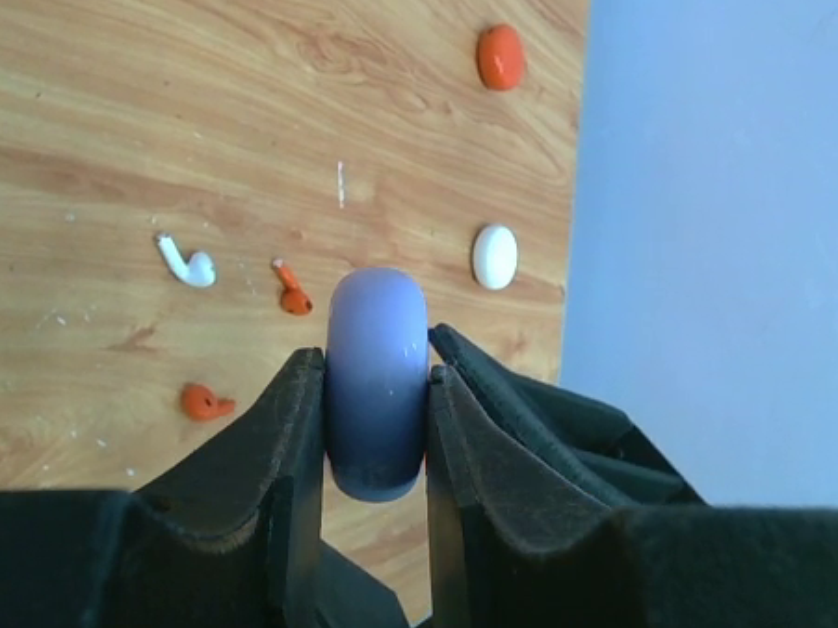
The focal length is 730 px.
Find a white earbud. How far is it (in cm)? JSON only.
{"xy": [196, 272], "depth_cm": 32.7}
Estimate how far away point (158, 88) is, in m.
0.310
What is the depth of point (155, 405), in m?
0.320
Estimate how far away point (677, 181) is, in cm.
77.1
